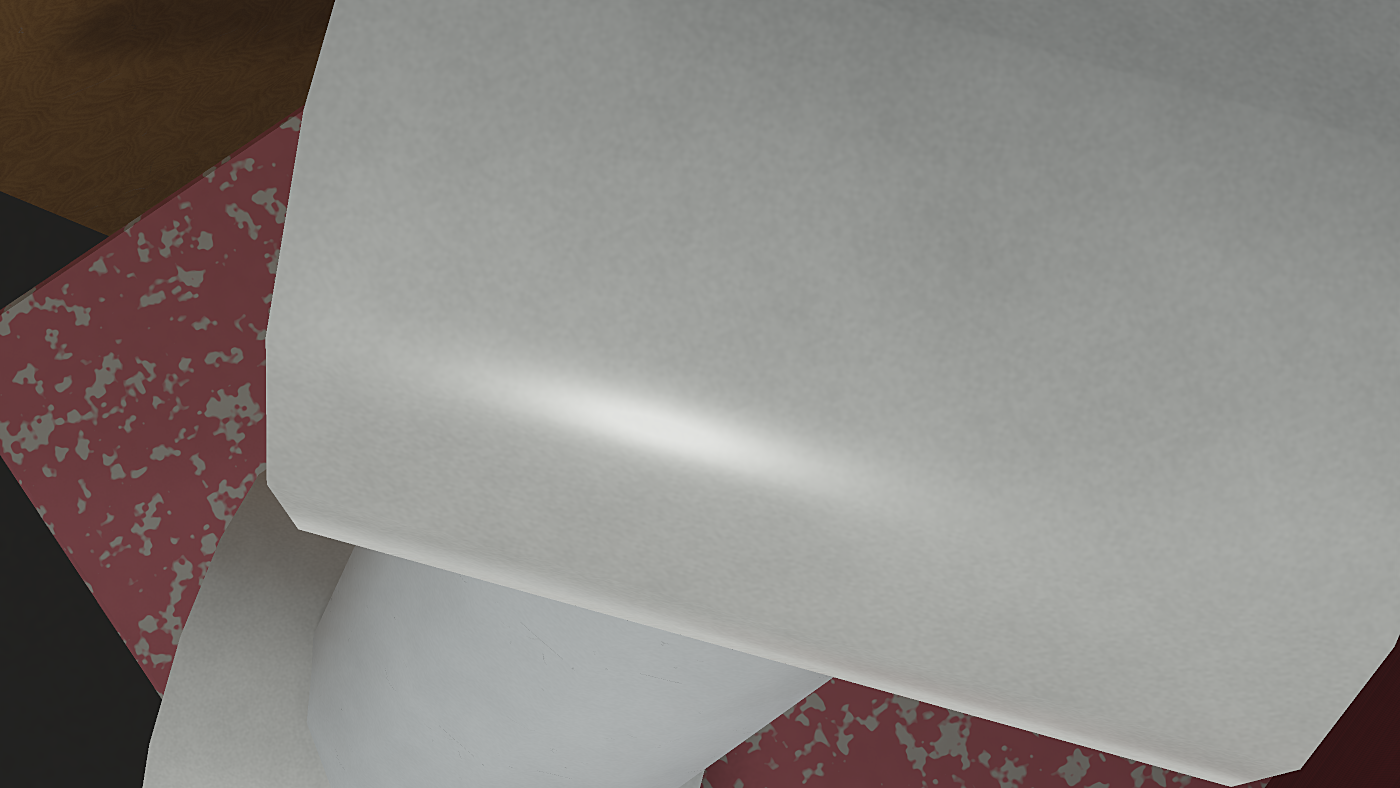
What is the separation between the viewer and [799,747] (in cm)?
62.0

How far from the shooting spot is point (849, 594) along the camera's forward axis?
7.97 inches

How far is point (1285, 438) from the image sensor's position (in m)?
0.18

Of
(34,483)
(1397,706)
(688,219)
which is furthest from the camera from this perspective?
(34,483)

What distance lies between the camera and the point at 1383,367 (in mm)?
181

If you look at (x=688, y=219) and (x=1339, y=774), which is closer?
(x=688, y=219)

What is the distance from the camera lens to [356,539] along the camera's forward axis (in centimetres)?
22.8

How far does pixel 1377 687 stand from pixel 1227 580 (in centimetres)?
43.2

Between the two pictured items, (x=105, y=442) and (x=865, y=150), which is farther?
(x=105, y=442)

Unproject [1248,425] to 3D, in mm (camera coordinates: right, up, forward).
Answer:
(51, -3, 184)

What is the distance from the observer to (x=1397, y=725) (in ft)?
1.82

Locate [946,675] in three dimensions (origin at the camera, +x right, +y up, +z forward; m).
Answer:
(0.026, -0.030, 0.210)

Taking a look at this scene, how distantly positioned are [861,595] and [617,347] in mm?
38

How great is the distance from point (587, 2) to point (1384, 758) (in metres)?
0.44

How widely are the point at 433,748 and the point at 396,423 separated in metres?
0.16

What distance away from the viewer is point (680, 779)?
34.0 centimetres

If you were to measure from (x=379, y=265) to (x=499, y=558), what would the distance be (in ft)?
0.14

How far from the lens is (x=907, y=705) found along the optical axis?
62.1 centimetres

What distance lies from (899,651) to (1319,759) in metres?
0.43

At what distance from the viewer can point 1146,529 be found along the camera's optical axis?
189 millimetres

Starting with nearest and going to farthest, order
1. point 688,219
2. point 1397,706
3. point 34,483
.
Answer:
point 688,219
point 1397,706
point 34,483

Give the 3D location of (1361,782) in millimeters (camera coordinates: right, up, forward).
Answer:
(185, -108, 551)

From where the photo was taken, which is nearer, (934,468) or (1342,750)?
(934,468)
